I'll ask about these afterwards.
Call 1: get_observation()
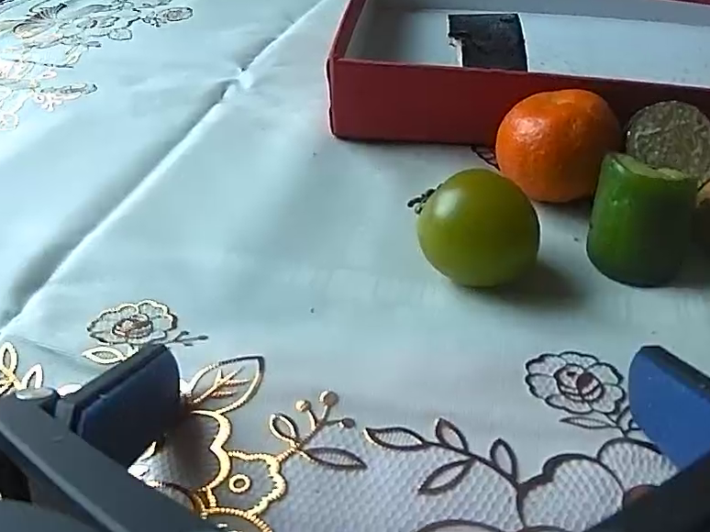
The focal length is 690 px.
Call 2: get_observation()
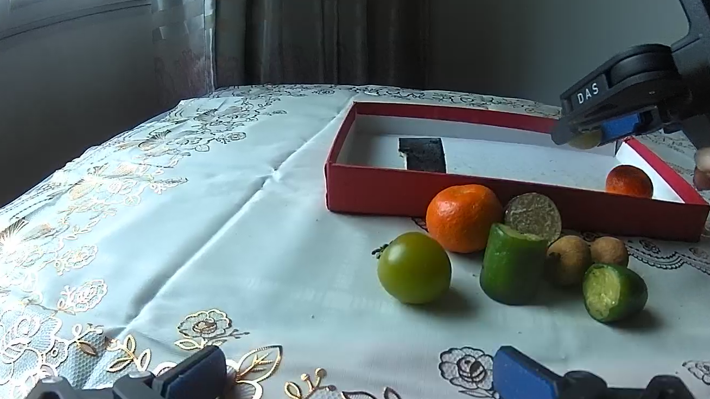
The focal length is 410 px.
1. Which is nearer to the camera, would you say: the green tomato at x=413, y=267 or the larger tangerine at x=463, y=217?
The green tomato, by the look of it.
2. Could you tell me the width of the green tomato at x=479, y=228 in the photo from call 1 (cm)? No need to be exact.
Probably around 3 cm.
